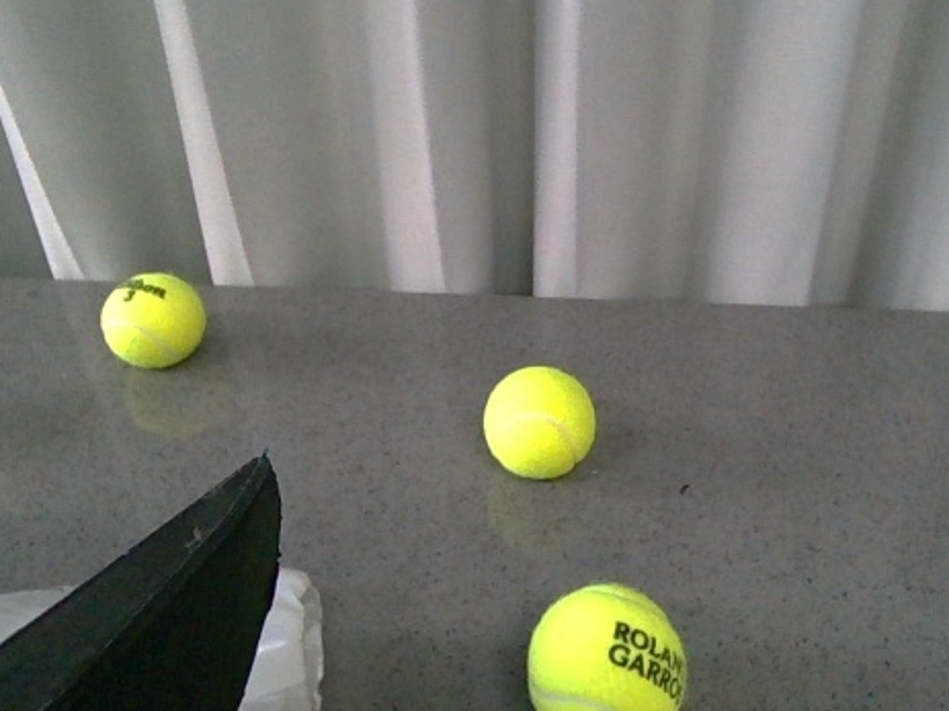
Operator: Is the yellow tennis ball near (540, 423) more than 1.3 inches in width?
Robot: Yes
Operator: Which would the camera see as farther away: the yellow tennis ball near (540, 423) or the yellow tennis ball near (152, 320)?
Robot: The yellow tennis ball near (152, 320)
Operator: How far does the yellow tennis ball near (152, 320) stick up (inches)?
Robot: Approximately 2.7 inches
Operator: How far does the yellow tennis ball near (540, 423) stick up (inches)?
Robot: Approximately 2.5 inches
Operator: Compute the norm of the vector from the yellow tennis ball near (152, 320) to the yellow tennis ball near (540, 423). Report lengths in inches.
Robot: Approximately 11.8 inches
